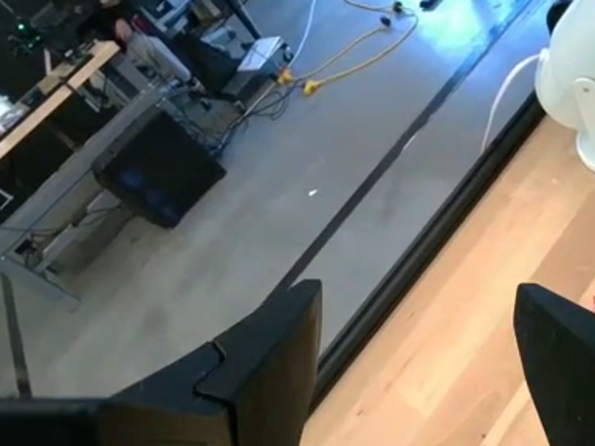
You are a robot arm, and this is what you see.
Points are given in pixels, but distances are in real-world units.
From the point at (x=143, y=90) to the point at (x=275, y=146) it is 0.749 m.
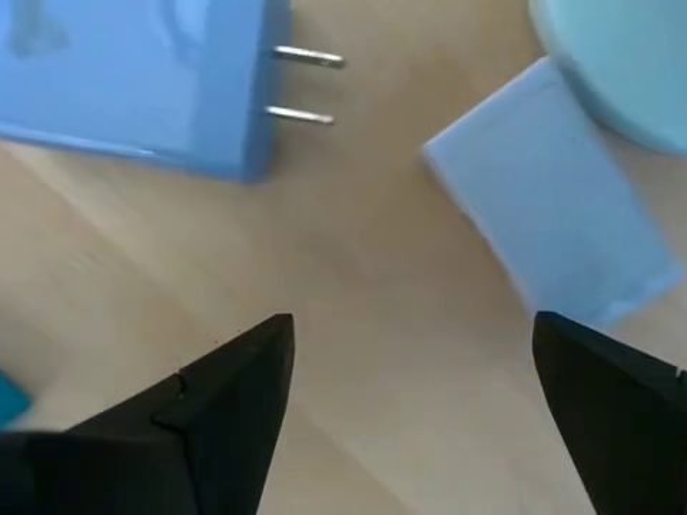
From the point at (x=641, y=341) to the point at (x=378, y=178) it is 0.087 m.
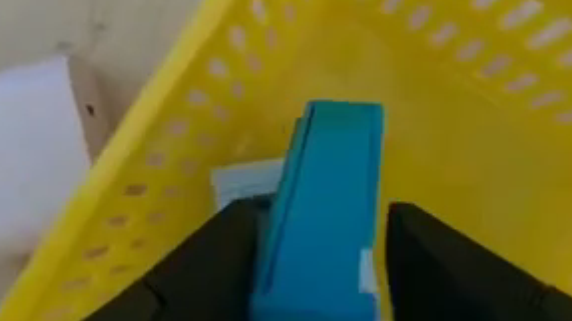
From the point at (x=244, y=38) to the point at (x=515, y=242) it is 0.090 m.
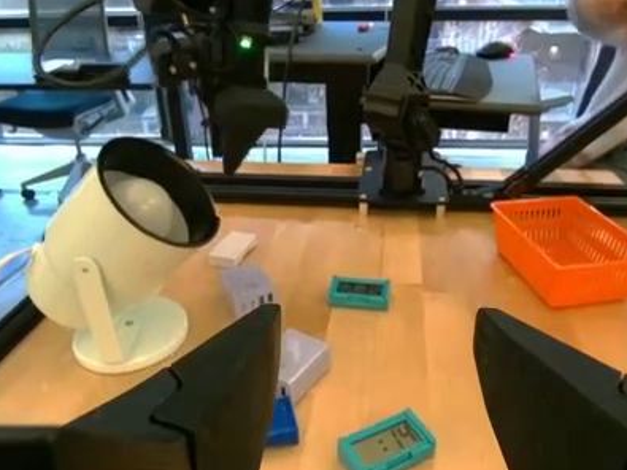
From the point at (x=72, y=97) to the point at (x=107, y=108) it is 0.179 m.
